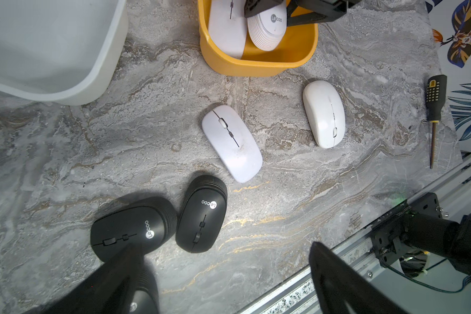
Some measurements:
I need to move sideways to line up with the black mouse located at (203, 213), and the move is 29mm to the left.
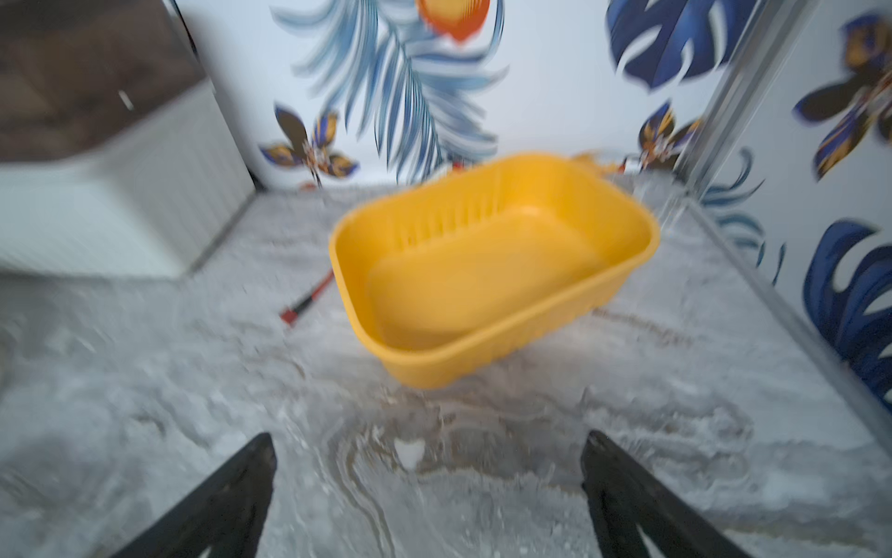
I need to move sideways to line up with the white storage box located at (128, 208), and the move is 279mm to the left.
